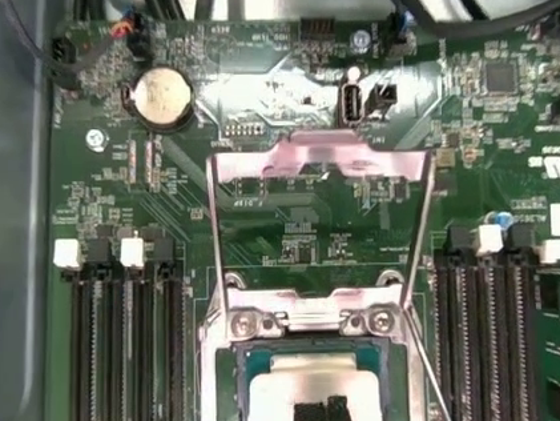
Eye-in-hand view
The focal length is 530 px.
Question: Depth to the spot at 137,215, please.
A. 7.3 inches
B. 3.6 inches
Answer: A.

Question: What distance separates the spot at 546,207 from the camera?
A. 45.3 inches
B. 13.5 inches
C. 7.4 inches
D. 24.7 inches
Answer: C.

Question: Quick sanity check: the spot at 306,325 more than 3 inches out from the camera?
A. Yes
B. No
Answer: A.

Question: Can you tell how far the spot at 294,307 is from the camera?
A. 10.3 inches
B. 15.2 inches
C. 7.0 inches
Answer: C.

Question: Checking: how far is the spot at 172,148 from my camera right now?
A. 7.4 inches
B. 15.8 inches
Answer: A.

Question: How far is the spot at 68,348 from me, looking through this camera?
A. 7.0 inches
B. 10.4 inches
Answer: A.

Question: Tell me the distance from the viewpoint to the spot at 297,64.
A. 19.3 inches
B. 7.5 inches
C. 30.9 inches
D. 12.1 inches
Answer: B.

